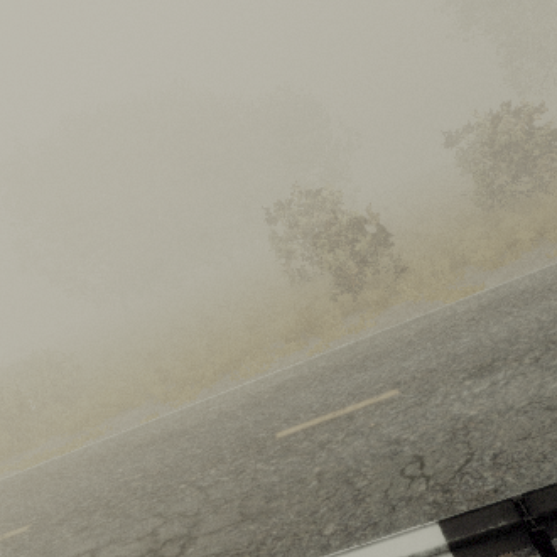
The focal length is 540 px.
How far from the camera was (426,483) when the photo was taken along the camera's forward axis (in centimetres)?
566

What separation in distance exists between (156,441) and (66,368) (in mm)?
13190

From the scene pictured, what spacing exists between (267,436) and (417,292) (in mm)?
6880

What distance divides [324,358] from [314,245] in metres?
5.46

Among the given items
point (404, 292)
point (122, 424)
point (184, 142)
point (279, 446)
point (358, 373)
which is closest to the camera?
point (279, 446)

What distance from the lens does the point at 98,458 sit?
34.3 feet

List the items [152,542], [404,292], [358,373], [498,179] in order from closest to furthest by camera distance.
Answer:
[152,542] < [358,373] < [404,292] < [498,179]

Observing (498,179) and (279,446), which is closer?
(279,446)

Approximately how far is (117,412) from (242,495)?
28.1ft

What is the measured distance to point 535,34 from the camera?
3221cm

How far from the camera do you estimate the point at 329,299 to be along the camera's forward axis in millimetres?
15302

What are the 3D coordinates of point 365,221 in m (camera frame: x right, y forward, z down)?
(2.29, 15.33, -1.64)

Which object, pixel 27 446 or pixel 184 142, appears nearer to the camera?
pixel 27 446

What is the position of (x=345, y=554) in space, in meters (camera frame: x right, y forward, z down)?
(0.40, 3.98, 1.80)

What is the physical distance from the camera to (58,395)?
1843 centimetres

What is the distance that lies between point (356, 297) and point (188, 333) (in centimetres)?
898

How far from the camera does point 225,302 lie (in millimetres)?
24809

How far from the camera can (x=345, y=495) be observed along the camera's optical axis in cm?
597

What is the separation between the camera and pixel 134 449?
10028 millimetres

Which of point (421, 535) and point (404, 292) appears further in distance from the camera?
point (404, 292)
